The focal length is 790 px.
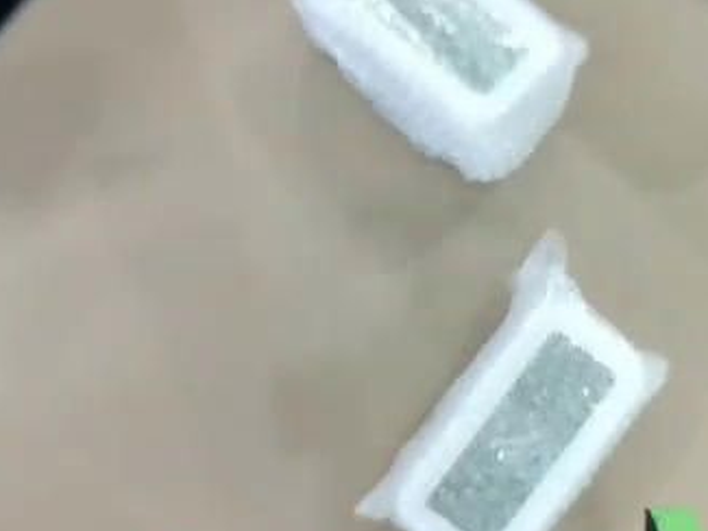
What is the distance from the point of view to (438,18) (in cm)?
38.7

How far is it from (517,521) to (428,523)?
0.145 feet

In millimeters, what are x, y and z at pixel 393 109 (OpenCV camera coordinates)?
(20, -83, 419)

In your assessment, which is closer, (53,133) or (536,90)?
(536,90)

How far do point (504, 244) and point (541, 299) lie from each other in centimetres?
6.5

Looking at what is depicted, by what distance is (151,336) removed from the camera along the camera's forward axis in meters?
0.450

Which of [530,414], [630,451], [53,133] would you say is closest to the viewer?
[530,414]

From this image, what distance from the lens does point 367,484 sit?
1.416ft

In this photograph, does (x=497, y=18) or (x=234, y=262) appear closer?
(x=497, y=18)

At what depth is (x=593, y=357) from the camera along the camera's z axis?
14.68 inches

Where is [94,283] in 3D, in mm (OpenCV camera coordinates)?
(-154, 10, 455)

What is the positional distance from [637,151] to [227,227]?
24.0 centimetres

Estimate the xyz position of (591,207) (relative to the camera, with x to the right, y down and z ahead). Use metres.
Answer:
(0.134, -0.034, 0.436)

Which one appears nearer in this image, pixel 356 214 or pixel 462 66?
pixel 462 66

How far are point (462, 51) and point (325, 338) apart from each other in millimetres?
173

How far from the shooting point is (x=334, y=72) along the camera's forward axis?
45.5 centimetres

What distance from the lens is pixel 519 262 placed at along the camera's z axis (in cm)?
43.6

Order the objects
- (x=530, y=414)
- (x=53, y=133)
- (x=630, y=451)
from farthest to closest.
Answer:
(x=53, y=133), (x=630, y=451), (x=530, y=414)

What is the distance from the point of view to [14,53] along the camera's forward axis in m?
0.476

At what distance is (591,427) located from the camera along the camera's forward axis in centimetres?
36.9

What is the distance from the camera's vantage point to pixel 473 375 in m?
0.392

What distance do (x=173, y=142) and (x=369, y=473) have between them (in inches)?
8.79

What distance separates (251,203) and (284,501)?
0.171m
